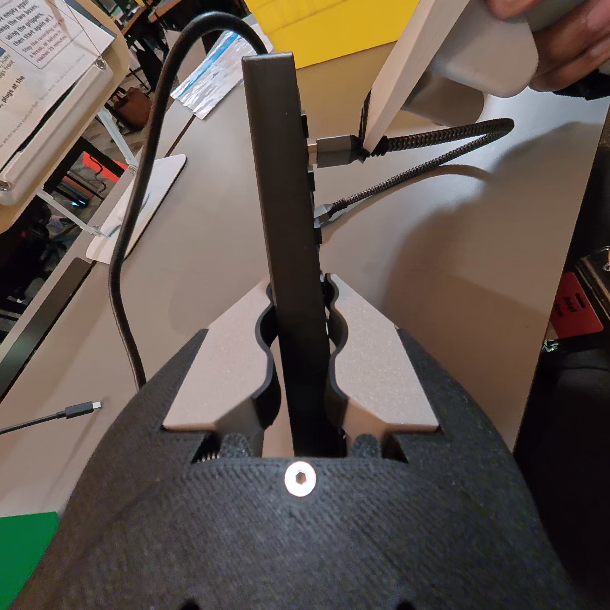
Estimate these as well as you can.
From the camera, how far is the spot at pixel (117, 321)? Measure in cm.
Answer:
In this image, the depth of the spot at pixel (117, 321) is roughly 13.1 cm.
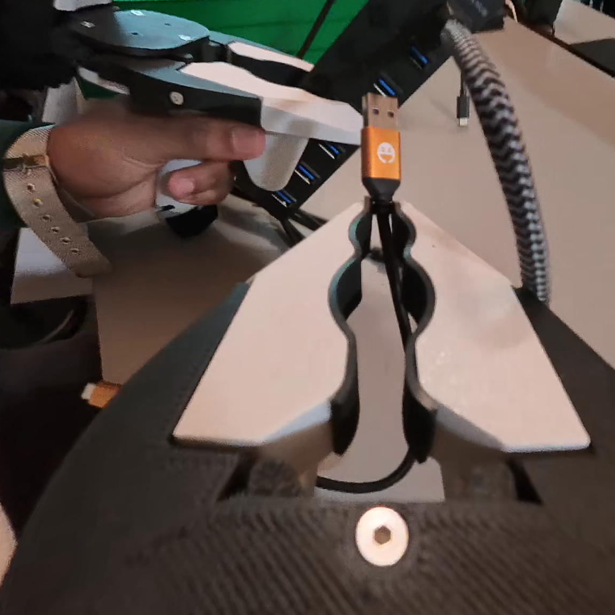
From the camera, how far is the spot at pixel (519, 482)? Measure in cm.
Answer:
In this image, the depth of the spot at pixel (519, 482) is roughly 6.1 cm.
